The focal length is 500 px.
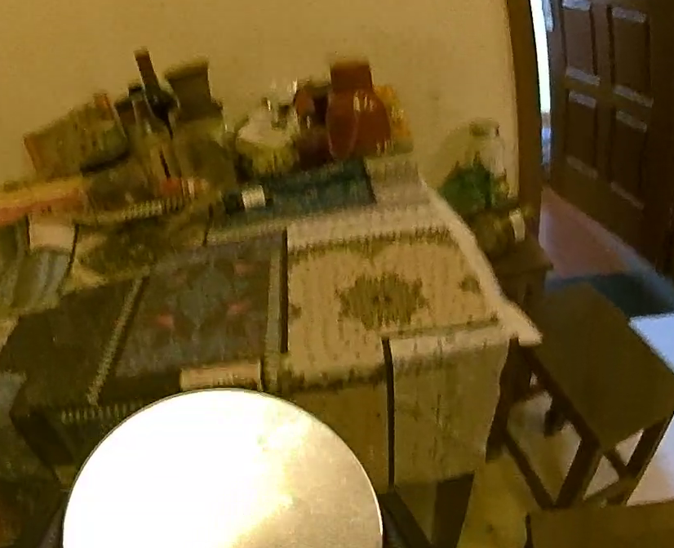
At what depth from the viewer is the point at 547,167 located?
2.232 metres

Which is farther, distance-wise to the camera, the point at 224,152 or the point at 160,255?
the point at 224,152

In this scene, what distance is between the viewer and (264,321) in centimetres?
54.1

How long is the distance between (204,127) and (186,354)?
1.413 feet

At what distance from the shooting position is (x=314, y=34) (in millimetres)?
983

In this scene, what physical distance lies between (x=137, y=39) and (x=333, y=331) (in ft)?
2.650

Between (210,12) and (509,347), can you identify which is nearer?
(509,347)

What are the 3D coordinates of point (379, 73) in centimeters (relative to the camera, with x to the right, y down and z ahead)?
(10.9, -43.7, 104.2)

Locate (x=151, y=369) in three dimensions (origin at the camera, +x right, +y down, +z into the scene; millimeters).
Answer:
(-196, 99, 501)

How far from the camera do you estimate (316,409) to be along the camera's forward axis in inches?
19.42

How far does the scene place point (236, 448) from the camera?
0.098 meters

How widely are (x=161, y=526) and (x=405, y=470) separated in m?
0.529

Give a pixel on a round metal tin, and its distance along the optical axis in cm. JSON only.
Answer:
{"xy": [222, 542], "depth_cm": 8.5}

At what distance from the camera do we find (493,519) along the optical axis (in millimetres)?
1017

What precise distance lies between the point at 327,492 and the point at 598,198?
2.188 meters

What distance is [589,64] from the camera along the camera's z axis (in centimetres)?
170.4

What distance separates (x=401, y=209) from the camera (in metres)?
0.721

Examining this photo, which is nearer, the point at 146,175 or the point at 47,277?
the point at 47,277
